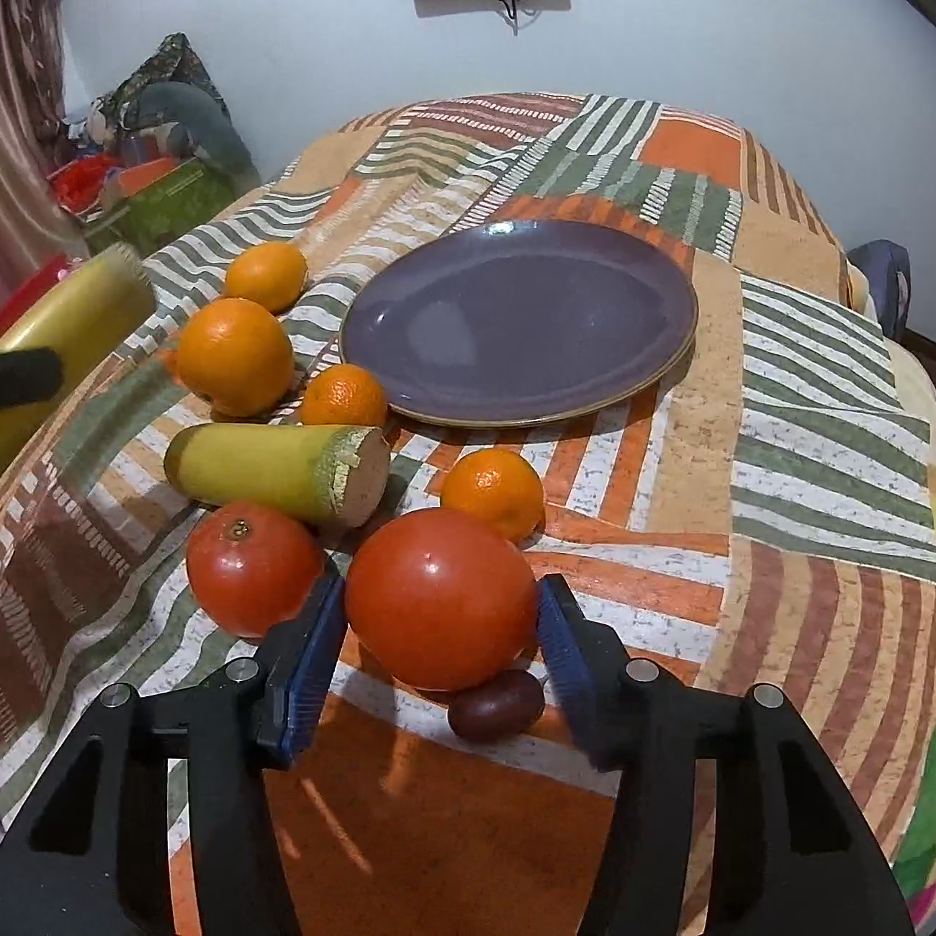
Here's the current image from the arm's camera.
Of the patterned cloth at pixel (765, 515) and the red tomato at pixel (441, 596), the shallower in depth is the red tomato.
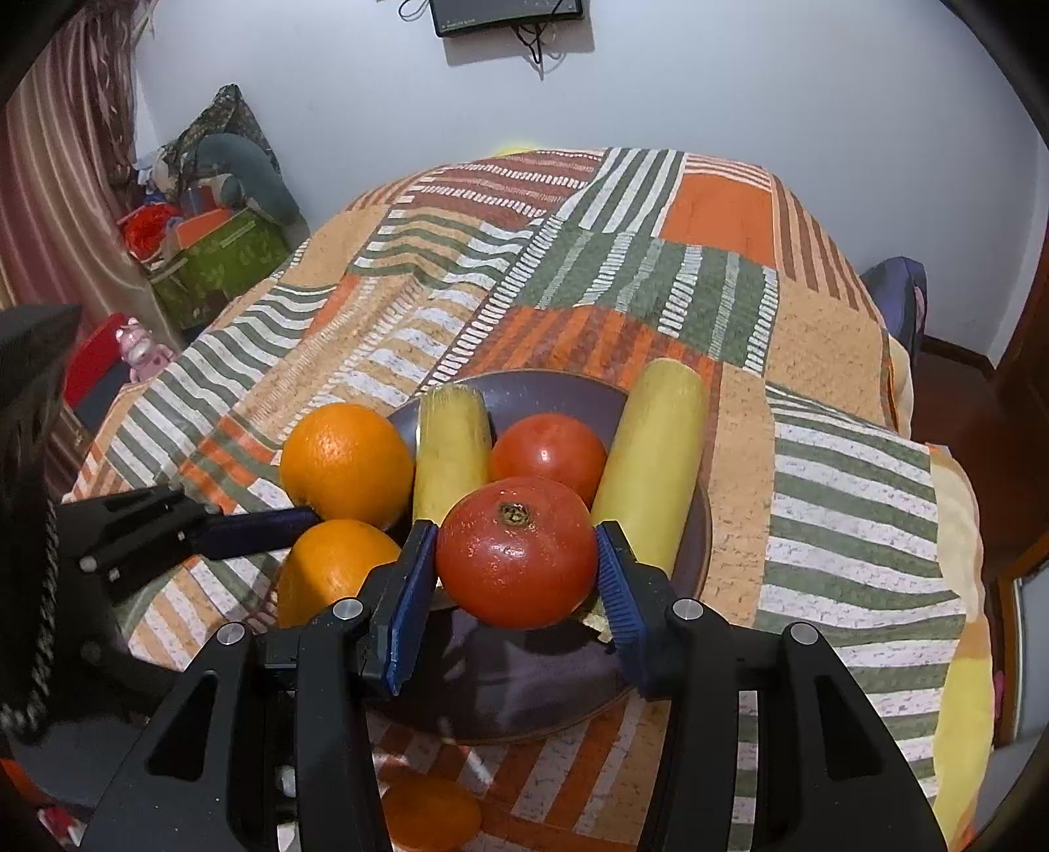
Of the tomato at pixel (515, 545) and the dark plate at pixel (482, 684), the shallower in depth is the tomato.
